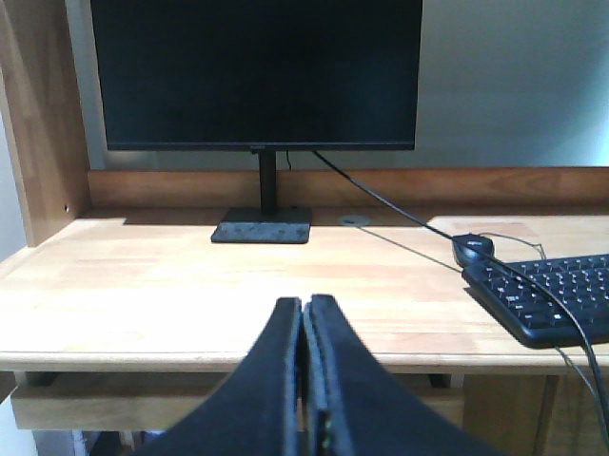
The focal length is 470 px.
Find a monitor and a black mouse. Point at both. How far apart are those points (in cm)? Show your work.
Monitor: at (258, 70), depth ≈ 78.6 cm
Black mouse: at (474, 248), depth ≈ 66.9 cm
Gap across the image ≈ 42.8 cm
Depth gap = 78.6 - 66.9 = 11.7 cm
Total distance = √(gap across the image² + depth gap²) = √(42.8² + 11.7²) = 44.4 cm
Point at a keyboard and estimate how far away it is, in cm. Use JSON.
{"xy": [562, 295], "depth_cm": 57.6}
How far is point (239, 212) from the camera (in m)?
0.96
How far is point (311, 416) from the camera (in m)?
0.09
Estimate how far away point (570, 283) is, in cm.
60.3
